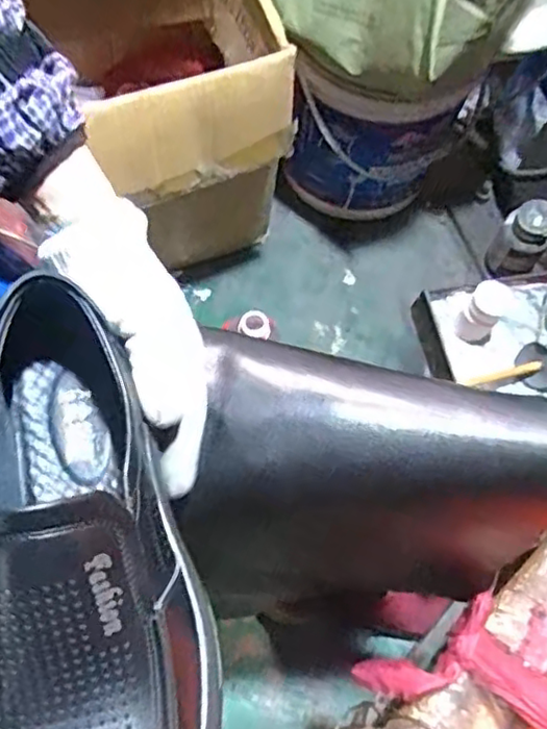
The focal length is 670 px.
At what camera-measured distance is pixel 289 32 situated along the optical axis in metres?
0.777

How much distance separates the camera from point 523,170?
3.132 ft

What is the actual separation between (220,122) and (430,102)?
0.253m

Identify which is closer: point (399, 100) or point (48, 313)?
point (48, 313)

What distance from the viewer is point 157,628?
273mm

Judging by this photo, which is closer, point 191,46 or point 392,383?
point 392,383

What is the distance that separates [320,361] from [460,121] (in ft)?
2.840

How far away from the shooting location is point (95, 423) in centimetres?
35.1

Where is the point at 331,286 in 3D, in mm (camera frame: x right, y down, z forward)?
(80, -107, 994)

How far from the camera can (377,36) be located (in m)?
0.717

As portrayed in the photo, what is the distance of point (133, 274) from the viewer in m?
0.379

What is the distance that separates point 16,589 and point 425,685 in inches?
14.45

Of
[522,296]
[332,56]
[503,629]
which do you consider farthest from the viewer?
[332,56]

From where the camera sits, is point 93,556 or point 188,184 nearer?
point 93,556

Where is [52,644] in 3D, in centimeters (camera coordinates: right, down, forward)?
(-8.9, 11.3, 25.2)

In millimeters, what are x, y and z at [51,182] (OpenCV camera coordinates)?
(-122, -96, 365)

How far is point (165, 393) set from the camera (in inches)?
14.58

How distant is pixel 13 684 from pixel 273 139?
63.4 cm

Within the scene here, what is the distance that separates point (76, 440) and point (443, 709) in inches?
13.96

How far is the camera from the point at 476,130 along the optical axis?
45.77 inches

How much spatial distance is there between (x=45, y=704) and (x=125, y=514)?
0.083 m

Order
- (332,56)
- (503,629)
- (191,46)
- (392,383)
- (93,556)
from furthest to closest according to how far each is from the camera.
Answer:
(191,46) → (332,56) → (503,629) → (392,383) → (93,556)

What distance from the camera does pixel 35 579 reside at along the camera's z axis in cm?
24.8
